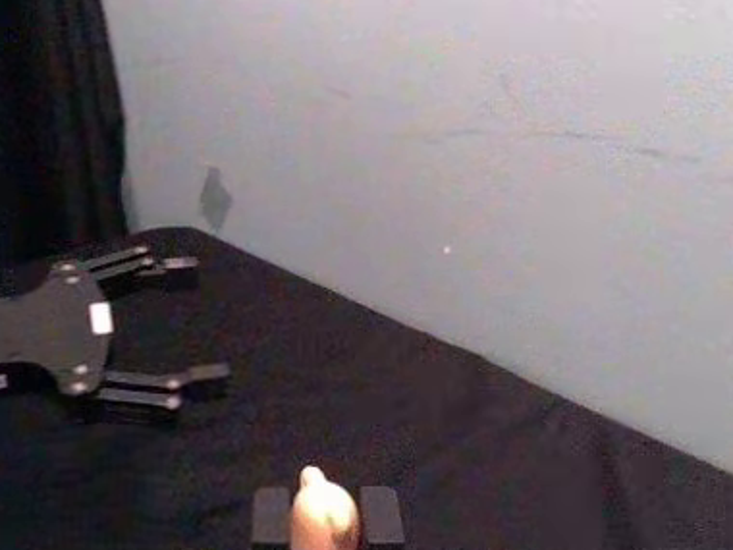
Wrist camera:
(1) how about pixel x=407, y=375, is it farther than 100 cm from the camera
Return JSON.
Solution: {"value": false}
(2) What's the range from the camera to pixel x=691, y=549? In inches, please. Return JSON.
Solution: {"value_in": 15.6}
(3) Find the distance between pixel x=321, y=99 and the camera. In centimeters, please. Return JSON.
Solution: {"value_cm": 63.6}
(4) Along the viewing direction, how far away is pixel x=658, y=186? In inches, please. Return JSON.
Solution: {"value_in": 17.4}
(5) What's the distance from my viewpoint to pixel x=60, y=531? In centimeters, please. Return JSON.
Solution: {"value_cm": 40.5}
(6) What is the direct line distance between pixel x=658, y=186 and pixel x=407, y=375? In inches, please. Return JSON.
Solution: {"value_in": 8.4}
